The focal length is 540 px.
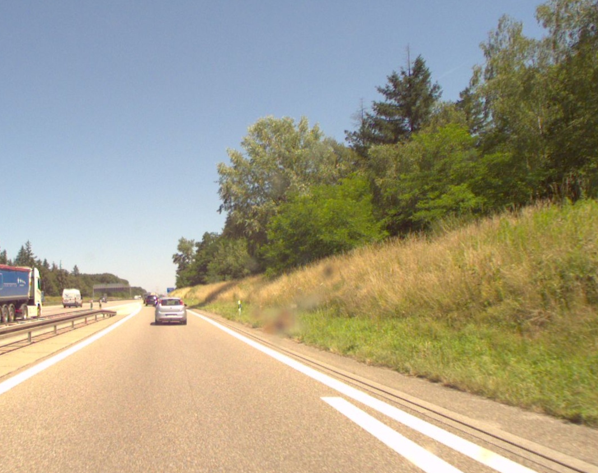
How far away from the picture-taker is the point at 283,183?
60658 mm

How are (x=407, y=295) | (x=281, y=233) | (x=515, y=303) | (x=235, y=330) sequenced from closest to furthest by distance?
(x=515, y=303) < (x=407, y=295) < (x=235, y=330) < (x=281, y=233)

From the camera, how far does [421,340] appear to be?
1189 cm

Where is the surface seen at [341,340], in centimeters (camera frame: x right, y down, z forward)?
(93, 268, 1478)

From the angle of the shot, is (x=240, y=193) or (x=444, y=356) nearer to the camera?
(x=444, y=356)

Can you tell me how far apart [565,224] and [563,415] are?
6.83 meters

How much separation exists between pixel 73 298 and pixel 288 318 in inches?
2309

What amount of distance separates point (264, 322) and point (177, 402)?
54.9 feet

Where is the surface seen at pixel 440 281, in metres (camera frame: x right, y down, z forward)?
(3.27, 1.18, 15.09)

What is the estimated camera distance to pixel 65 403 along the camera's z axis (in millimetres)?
6842

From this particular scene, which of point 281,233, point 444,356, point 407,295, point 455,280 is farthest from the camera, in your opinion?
point 281,233

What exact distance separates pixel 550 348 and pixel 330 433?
14.8ft

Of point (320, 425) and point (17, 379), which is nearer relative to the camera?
point (320, 425)

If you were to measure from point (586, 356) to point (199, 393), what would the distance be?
5.26 meters

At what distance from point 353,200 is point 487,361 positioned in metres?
29.5

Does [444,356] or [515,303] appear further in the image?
[515,303]

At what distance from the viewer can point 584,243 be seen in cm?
1206

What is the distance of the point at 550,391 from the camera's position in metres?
7.55

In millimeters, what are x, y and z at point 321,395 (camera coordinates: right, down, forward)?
(265, 2326, 8313)

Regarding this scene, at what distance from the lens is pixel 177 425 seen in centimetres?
602

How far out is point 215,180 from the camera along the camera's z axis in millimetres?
60760

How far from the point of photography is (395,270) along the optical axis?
18452mm

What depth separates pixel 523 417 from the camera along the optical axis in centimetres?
712
